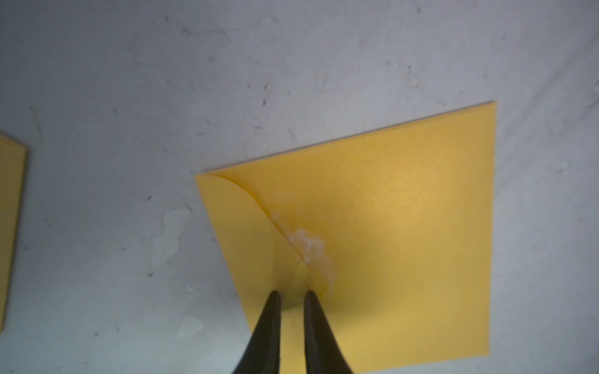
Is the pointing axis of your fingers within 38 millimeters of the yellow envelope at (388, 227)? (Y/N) N
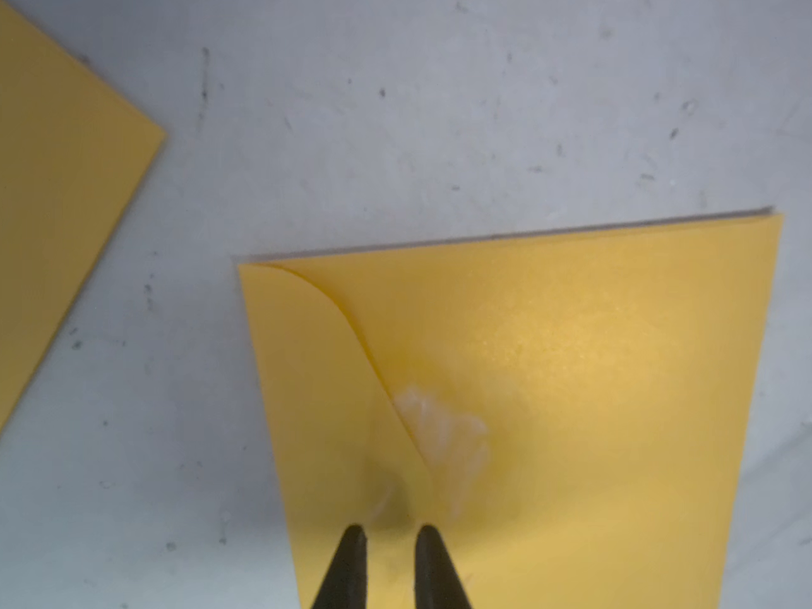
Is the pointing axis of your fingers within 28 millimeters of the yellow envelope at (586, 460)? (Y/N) N
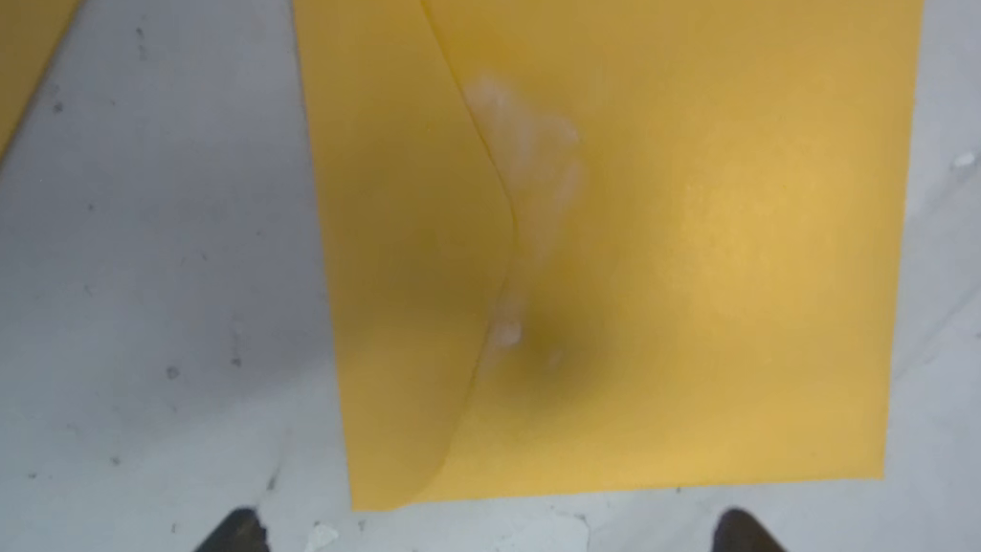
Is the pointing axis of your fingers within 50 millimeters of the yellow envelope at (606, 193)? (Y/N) Y
